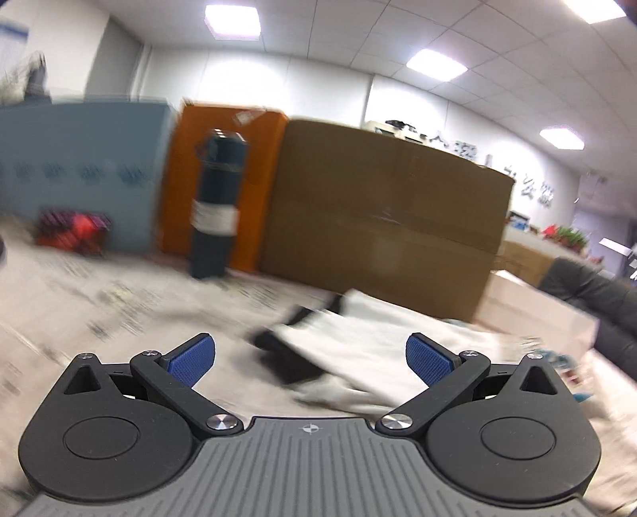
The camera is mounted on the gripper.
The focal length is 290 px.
How far into the scene is the patterned table cover at (120, 302), counting from the camera? -> ~28.2 centimetres
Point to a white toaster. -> white toaster not visible
What's the distance from my viewpoint to the spot at (94, 88)? -> ~236.4 centimetres
How far back from the lens is the orange panel? -> ~47.3 centimetres
